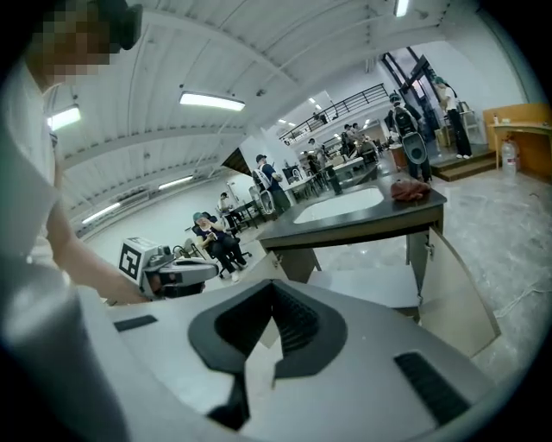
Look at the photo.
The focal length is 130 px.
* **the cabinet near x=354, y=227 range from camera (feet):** 1.3
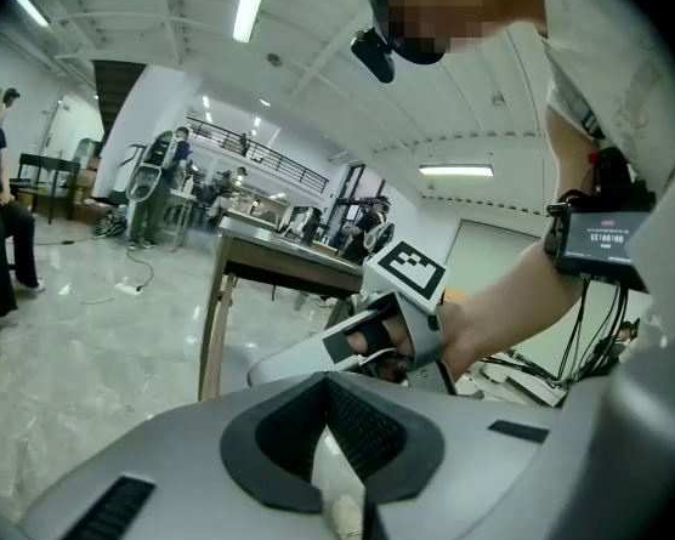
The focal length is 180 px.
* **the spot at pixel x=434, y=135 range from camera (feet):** 7.2
